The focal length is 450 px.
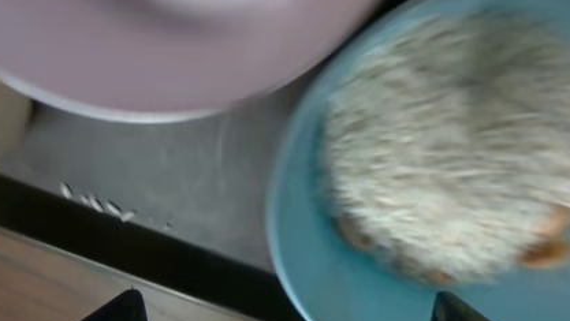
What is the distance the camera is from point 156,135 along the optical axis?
15.2 centimetres

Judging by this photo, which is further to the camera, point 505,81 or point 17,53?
point 505,81

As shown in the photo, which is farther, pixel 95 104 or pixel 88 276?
pixel 88 276

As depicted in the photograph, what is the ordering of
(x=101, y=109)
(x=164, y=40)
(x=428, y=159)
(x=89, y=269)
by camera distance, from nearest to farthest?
1. (x=101, y=109)
2. (x=164, y=40)
3. (x=428, y=159)
4. (x=89, y=269)

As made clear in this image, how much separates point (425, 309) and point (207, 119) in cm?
10.8

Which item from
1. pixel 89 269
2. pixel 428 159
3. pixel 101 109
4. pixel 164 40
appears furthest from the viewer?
pixel 89 269

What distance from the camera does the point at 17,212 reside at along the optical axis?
0.157m

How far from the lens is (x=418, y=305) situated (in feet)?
0.551

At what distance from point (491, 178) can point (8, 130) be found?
0.524ft

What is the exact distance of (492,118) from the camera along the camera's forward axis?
0.471ft

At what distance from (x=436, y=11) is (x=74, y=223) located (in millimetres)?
143

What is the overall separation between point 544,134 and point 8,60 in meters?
0.154

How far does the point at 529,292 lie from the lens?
0.529 ft

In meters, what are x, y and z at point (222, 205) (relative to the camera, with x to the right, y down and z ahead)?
(-0.023, 0.017, 0.162)

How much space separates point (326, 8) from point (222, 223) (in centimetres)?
9.3

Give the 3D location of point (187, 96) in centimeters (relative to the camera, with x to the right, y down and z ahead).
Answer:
(-2.2, -1.5, 10.2)

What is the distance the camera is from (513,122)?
0.144 m

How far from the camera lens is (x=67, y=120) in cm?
15.1

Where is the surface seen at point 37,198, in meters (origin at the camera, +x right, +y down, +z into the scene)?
(-0.091, 0.014, 0.162)

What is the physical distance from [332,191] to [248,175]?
0.100 ft

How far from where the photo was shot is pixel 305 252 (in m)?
0.143

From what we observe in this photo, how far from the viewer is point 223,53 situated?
0.390ft

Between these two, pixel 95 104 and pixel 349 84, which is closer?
pixel 95 104
